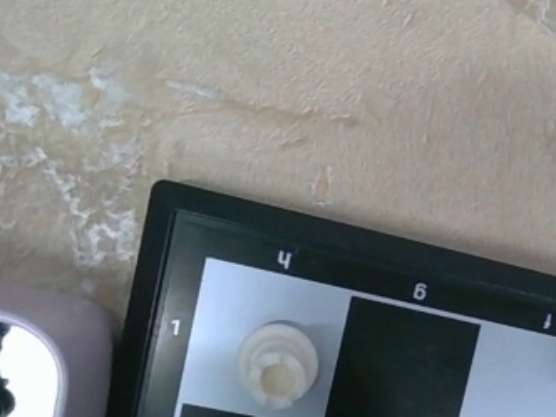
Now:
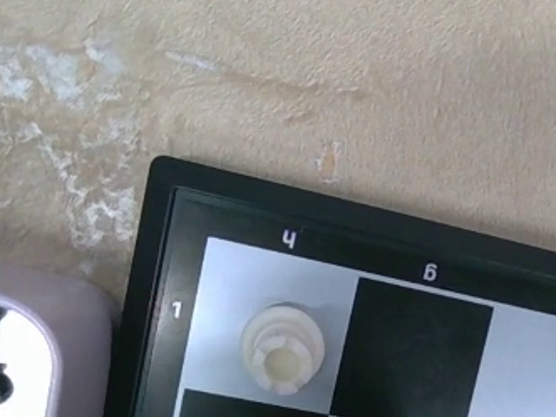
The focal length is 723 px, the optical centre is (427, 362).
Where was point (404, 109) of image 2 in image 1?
[395, 135]
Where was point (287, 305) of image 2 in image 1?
[282, 323]
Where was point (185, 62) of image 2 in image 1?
[185, 90]
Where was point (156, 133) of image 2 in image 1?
[157, 157]
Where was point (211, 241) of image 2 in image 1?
[209, 262]
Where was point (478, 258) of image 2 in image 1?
[465, 278]
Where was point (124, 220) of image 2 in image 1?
[125, 241]
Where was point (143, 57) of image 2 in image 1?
[144, 86]
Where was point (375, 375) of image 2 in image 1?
[367, 391]
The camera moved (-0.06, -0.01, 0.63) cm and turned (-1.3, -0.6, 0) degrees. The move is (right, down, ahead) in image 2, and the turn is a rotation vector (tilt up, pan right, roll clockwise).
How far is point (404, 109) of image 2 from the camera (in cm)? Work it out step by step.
Same point in image 1: (395, 135)
Lens distortion: small
Corrected for the turn = (395, 135) rotated by (1.3, 0.6, 0) degrees = (402, 117)
Shift in y = 117 - 109 = 8 px, too small to triangulate
Depth by eye ~ 16.9 cm
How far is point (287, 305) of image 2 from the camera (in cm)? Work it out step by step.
Same point in image 1: (282, 323)
Lens distortion: small
Corrected for the turn = (282, 323) rotated by (1.3, 0.6, 0) degrees = (290, 307)
Shift in x = 290 - 287 = 3 px, too small to triangulate
Depth by eye ~ 15.3 cm
